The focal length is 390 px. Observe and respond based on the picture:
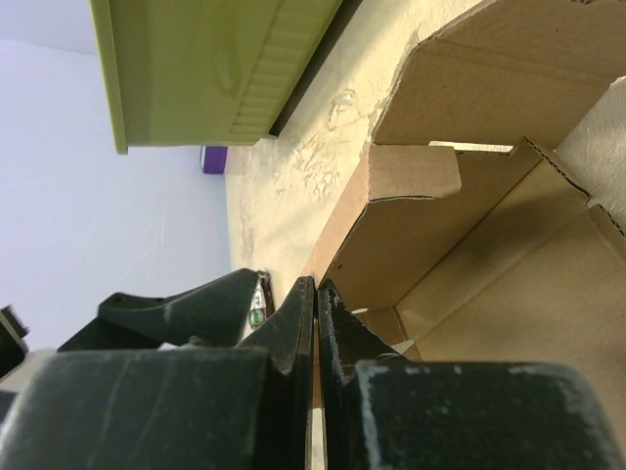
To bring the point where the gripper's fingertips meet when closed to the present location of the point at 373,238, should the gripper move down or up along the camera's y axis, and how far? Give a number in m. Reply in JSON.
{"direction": "up", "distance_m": 0.019}

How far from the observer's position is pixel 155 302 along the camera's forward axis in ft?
0.877

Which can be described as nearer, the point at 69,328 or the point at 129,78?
the point at 129,78

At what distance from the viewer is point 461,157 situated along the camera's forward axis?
0.404ft

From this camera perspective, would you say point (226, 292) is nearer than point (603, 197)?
No

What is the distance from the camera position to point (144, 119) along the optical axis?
1.106 feet

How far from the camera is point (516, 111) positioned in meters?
0.116

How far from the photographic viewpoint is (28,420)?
31mm

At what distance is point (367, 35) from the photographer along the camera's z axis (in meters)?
0.263

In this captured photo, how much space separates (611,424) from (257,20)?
28.3cm

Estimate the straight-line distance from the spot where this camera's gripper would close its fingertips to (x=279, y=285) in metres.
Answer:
0.311

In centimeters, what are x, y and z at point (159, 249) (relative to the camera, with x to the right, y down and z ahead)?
(-29.5, 1.5, 70.3)

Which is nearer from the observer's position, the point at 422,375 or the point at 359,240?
the point at 422,375

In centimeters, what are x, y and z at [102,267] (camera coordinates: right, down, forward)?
(-37.8, 4.6, 66.0)

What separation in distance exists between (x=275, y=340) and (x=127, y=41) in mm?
249

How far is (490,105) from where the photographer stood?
0.110 metres

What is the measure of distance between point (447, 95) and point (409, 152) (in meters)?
0.018

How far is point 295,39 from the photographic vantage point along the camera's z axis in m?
0.284

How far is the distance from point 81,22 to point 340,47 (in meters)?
0.587

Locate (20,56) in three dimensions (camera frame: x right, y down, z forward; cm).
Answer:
(-53.2, -32.6, 67.3)

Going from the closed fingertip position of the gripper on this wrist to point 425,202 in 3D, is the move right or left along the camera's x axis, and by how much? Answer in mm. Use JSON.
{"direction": "right", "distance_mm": 39}

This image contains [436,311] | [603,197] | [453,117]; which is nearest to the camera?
[453,117]

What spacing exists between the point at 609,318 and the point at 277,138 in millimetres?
379

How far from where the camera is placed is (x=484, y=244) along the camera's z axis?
0.172 meters

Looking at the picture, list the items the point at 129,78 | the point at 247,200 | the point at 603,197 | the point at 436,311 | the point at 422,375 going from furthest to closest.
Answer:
the point at 247,200 > the point at 129,78 > the point at 436,311 > the point at 603,197 > the point at 422,375

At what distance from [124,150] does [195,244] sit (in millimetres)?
367

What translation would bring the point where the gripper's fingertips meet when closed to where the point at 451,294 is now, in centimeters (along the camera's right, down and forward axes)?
(6.6, 0.8, 4.1)
